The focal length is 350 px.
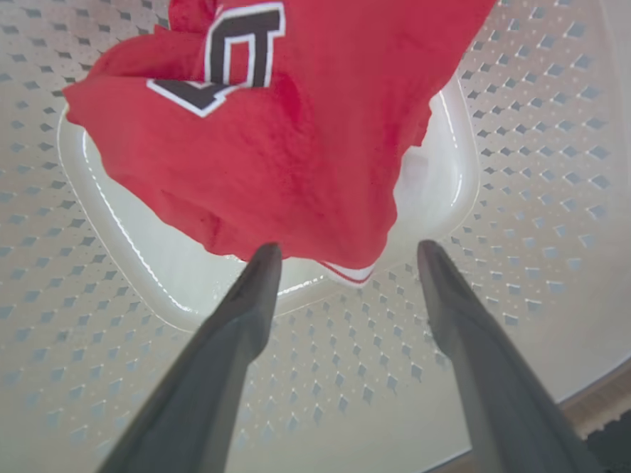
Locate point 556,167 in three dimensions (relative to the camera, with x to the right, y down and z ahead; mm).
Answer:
(132, -38, 178)

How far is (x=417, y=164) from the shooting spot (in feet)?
0.78

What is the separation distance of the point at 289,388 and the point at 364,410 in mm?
45

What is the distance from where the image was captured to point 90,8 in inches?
6.70

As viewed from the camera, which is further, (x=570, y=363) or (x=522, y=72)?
(x=522, y=72)

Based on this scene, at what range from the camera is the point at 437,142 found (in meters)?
0.23

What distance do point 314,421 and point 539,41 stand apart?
0.22m

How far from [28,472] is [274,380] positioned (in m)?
0.10

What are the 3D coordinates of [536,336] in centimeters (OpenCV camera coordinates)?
(10.0, 4.6, 15.0)

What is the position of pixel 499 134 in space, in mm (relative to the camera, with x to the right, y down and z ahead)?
(117, -66, 213)

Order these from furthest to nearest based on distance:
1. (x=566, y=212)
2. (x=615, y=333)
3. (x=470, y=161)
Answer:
1. (x=470, y=161)
2. (x=566, y=212)
3. (x=615, y=333)

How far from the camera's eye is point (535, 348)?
0.478ft

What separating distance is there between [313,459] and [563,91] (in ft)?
0.68

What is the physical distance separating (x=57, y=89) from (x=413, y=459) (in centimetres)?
24.6

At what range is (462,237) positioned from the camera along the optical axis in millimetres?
237

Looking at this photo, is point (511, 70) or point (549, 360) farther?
point (511, 70)

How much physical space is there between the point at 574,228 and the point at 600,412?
0.305 ft

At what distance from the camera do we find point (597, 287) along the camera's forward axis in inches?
5.66

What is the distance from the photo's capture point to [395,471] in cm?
12.5

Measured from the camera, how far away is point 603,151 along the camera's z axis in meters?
0.15

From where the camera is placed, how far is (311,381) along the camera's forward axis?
18.5 cm

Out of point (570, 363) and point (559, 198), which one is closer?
point (570, 363)

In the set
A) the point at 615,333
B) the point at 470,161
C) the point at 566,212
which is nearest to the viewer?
the point at 615,333
